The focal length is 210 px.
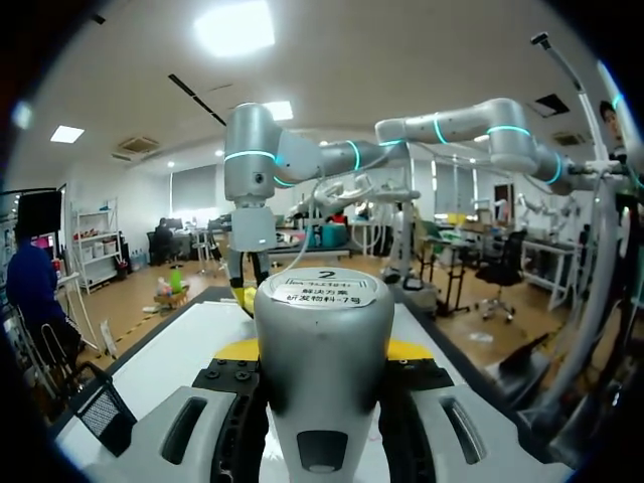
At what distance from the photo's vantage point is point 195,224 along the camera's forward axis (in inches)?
181.52

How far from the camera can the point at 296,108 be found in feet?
8.871

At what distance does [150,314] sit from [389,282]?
2.863 m

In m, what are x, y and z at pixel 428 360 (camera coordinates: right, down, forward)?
(0.045, 0.050, 0.078)

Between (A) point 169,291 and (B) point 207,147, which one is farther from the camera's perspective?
(B) point 207,147

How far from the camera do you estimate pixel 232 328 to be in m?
0.423

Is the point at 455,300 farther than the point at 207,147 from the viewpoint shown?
No

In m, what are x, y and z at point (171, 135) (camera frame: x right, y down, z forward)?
(-2.752, -2.013, 2.606)

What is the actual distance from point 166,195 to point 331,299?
6.261m

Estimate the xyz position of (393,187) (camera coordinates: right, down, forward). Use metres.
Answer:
(0.624, -0.577, 1.875)

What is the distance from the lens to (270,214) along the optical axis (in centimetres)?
38.2

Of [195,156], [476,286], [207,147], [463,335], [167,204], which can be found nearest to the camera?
[463,335]

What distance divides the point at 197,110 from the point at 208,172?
2.648 meters

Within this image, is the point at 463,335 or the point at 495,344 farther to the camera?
the point at 463,335

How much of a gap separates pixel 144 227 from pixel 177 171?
1.709 metres

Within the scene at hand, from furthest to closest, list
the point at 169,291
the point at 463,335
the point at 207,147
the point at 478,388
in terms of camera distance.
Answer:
the point at 207,147, the point at 169,291, the point at 463,335, the point at 478,388

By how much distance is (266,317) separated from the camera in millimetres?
71

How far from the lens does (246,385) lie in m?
0.064

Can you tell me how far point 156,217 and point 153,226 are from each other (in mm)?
251

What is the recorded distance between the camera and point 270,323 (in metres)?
0.069

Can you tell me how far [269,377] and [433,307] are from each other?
2.159 metres

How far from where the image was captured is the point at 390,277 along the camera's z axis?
7.400 ft

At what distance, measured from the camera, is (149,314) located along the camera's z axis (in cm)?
178.1
